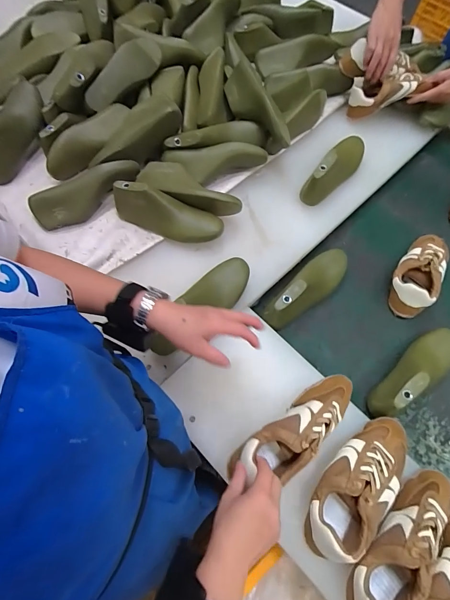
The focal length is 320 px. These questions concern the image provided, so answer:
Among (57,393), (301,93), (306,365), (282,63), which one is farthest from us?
(282,63)

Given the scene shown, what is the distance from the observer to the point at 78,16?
2.742 ft

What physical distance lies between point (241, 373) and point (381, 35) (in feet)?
2.805

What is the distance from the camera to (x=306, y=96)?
31.48 inches

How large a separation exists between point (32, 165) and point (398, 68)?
3.087ft

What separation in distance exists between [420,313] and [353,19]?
102.2 cm

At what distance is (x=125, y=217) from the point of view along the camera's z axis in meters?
0.687

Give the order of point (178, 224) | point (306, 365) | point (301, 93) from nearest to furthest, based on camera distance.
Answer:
point (306, 365) → point (178, 224) → point (301, 93)

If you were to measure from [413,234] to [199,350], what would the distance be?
0.678 meters

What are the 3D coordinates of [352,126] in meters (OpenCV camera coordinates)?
(0.336, -0.457, 0.839)

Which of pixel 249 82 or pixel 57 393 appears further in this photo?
pixel 249 82

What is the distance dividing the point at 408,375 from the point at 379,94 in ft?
2.325

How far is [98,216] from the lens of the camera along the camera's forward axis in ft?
2.308

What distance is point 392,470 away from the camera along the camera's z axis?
48.5 cm

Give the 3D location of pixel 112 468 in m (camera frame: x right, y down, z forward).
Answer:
(-0.074, 0.110, 0.209)

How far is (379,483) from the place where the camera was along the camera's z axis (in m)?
0.466

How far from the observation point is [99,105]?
765mm

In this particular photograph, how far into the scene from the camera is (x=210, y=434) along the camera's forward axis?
0.531m

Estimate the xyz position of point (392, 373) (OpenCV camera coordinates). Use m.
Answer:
(0.311, 0.137, 0.591)

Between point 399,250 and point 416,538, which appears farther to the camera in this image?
point 399,250

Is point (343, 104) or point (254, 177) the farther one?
point (343, 104)

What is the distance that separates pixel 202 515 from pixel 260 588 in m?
0.384

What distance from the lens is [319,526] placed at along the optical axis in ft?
1.418
